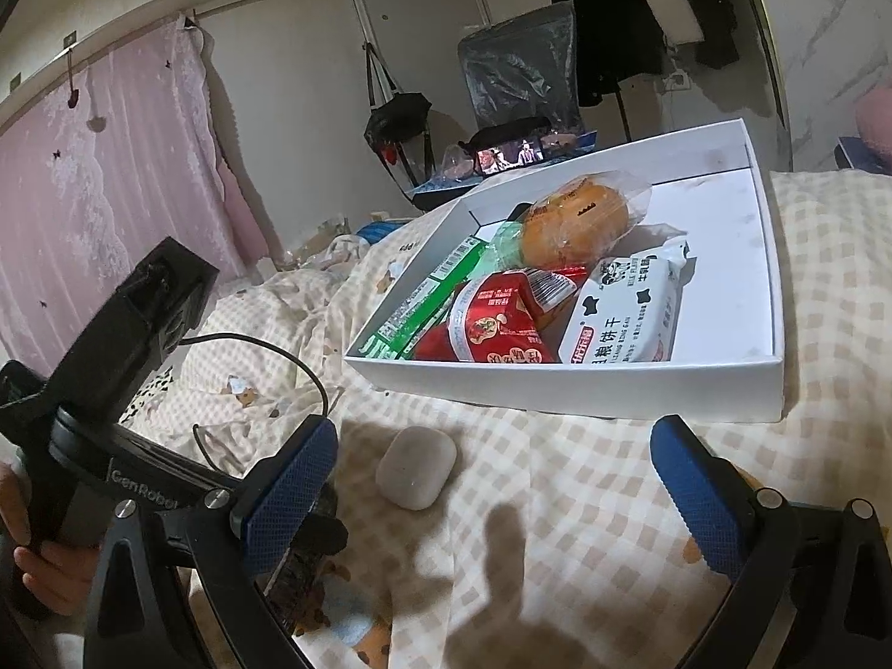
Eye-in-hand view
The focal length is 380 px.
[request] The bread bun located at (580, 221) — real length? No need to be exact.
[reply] 7 cm
